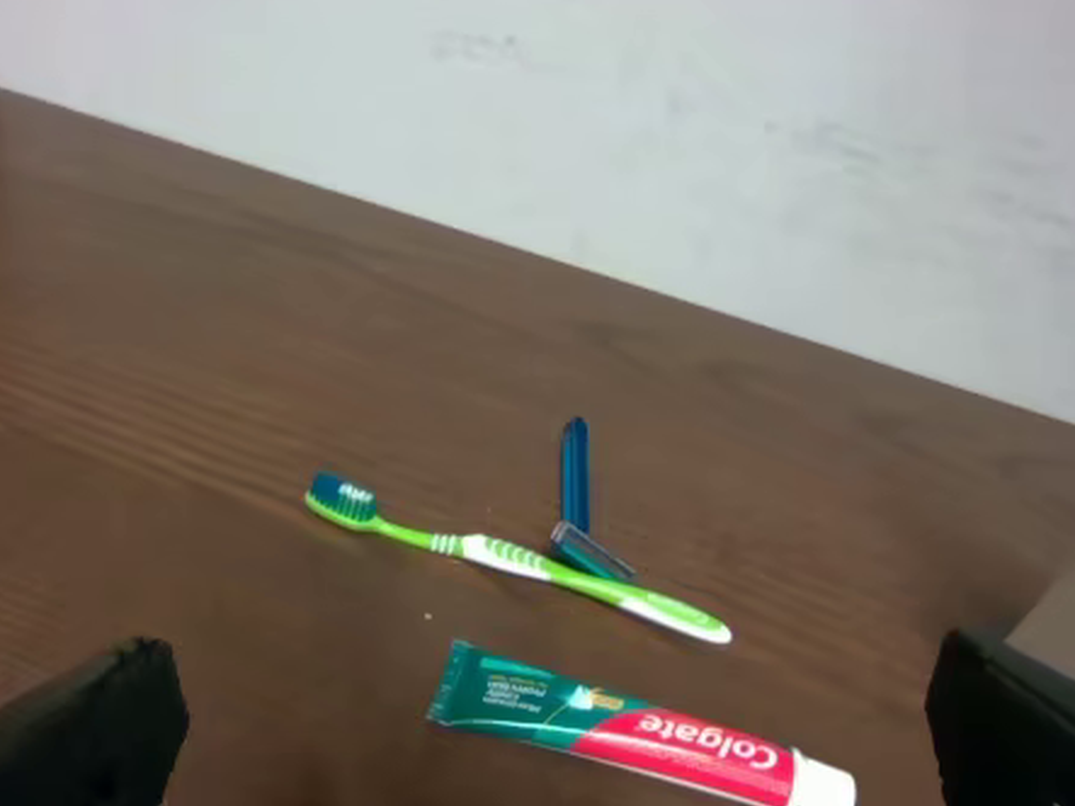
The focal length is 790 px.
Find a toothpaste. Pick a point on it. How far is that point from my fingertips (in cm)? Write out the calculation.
Where the fingertips would meet: pixel (528, 675), depth ≈ 9.5 cm
Toothpaste: pixel (501, 697), depth ≈ 26.8 cm
Ahead = object depth - fingertip depth = 26.8 - 9.5 = 17.3 cm
Right of the fingertips ≈ -1.1 cm
Down from the fingertips ≈ 6.9 cm
Total distance = √(ahead² + right² + down²) = √(17.3² + (-1.1)² + 6.9²) = 18.7 cm
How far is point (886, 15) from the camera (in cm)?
49.5
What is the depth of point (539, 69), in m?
0.55
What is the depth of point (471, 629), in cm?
30.1
